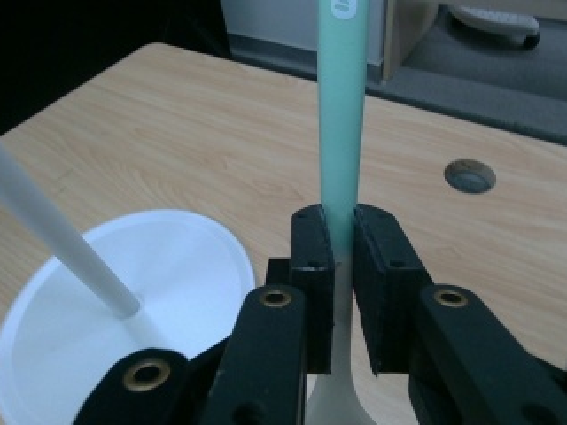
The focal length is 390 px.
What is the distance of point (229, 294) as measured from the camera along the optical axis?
0.316 meters

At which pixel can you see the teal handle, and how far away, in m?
(342,133), 0.088 m

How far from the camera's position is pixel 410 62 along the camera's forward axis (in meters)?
1.619

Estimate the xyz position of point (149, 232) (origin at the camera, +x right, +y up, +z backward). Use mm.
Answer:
(-125, -19, -370)

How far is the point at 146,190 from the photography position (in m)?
0.425

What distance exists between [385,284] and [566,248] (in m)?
0.324

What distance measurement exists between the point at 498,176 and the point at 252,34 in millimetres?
1602

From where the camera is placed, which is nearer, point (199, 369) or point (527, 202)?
point (199, 369)

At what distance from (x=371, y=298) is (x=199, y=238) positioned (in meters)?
0.292

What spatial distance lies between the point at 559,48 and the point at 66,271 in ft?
6.425

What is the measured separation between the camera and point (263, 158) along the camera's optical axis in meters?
0.434

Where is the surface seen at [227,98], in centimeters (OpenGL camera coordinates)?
(-7.4, 15.3, -52.2)

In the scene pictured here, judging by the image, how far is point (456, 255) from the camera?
0.322 m

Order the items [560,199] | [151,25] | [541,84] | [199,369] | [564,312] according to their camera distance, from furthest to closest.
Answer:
1. [151,25]
2. [541,84]
3. [560,199]
4. [564,312]
5. [199,369]

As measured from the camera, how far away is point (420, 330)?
0.228ft

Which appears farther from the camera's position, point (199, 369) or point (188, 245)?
point (188, 245)

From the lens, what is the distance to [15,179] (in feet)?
0.657

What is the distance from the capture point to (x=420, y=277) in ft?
0.242
